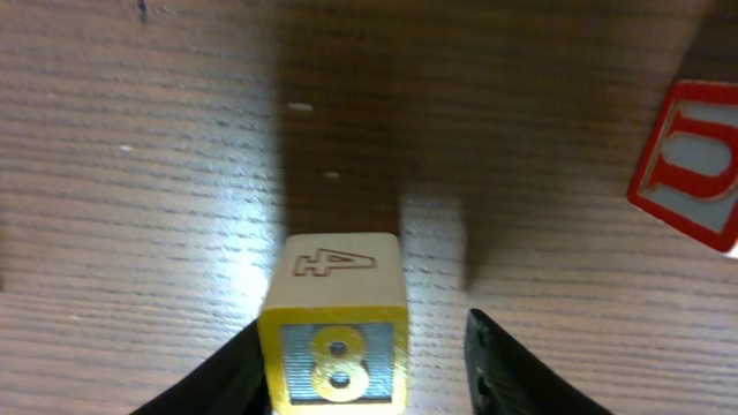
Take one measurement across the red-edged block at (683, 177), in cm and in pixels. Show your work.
True size ≈ 3.3 cm
Edge pixels: (683, 81), (683, 232)
Size in the image = 232 - 81 = 151 px
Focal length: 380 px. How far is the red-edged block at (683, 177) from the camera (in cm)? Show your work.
Depth = focal length * true size / size in the image = 380 * 3.3 / 151 = 8.3 cm
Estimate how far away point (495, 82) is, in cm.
8.4
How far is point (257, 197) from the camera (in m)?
0.095
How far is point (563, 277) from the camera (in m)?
0.103
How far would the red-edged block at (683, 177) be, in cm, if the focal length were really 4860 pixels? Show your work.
Depth = focal length * true size / size in the image = 4860 * 3.3 / 151 = 106.2 cm
